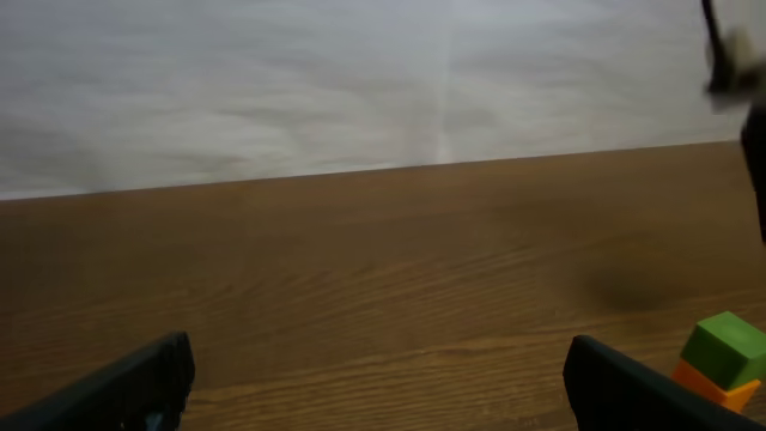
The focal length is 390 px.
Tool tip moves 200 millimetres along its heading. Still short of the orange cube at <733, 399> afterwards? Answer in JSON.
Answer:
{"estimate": false}
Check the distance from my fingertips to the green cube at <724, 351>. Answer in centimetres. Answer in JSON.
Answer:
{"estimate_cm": 23.0}
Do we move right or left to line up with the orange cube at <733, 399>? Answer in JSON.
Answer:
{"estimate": "right"}
